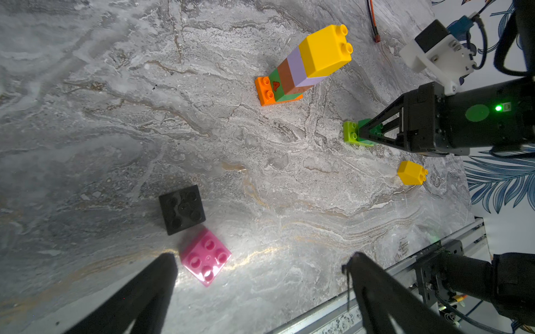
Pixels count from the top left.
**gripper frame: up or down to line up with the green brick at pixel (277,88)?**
up

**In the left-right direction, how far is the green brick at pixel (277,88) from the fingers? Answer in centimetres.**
right 1.7 centimetres

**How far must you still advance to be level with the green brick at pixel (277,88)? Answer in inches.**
6.6 inches

